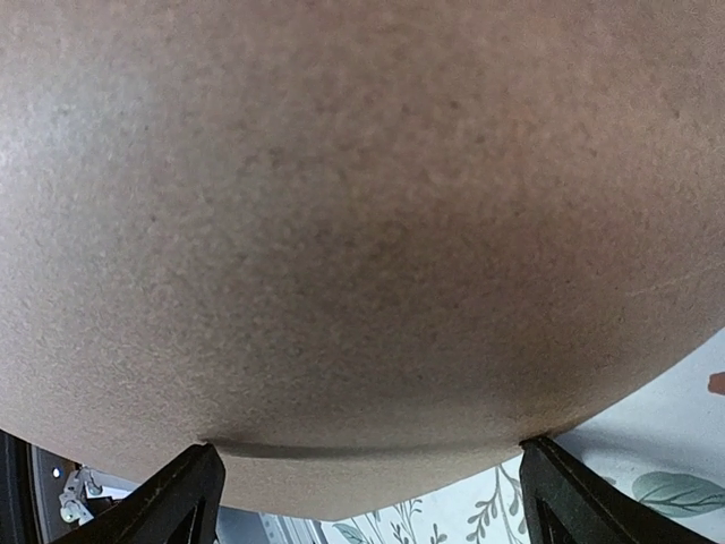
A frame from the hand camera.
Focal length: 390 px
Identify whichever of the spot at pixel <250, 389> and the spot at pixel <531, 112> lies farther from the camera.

The spot at pixel <250, 389>

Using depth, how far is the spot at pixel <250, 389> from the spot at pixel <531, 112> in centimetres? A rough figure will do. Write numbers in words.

Eight centimetres

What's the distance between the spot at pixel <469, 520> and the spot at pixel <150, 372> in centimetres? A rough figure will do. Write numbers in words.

Twelve centimetres

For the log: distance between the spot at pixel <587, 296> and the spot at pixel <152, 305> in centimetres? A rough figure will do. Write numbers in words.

Eight centimetres

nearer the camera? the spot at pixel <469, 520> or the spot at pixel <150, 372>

The spot at pixel <150, 372>

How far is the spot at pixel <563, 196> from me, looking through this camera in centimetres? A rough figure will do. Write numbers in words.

Five centimetres

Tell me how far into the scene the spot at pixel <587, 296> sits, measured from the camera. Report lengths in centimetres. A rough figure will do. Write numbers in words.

Six centimetres

